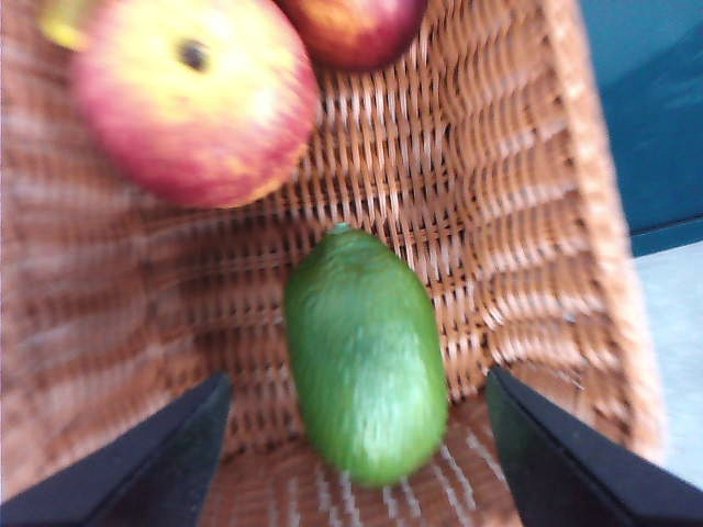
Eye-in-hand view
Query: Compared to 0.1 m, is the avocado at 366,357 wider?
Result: No.
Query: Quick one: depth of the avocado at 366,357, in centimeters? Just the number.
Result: 15.2
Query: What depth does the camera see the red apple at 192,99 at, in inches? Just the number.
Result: 5.4
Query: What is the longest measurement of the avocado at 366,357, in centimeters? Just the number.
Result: 8.7
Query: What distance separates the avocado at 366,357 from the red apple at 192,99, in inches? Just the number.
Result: 3.5
